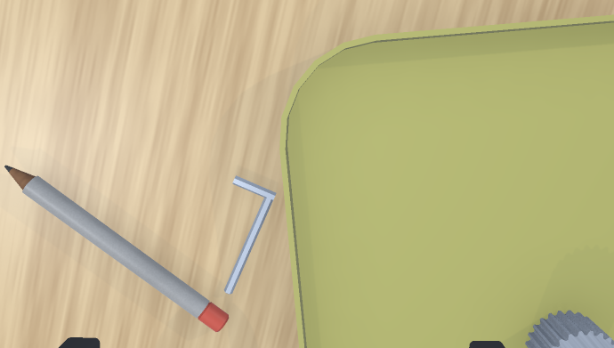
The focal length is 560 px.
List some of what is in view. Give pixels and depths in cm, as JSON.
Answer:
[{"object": "pen", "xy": [119, 249], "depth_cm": 26.2}, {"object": "tray", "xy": [500, 195], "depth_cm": 26.1}, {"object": "gear", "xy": [571, 346], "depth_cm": 24.9}, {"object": "hex key", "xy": [254, 230], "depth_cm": 26.5}]

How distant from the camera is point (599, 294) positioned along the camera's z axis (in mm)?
268

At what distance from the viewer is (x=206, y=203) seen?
267 mm

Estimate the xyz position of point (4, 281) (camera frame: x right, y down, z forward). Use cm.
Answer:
(-14.6, 5.2, 27.6)

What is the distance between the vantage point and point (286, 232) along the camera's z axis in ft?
0.883

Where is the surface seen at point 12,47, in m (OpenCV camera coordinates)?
(-0.132, -0.057, 0.257)

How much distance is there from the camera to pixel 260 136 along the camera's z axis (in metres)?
0.261

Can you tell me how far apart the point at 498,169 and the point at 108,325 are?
20.4 cm

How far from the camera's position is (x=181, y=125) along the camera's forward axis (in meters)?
0.261

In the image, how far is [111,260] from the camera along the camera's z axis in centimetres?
27.3

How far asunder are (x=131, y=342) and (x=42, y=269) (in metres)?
0.055

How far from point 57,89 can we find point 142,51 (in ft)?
0.142

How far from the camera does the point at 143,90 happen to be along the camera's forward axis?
0.259m

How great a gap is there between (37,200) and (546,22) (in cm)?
23.7

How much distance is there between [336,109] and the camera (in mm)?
255
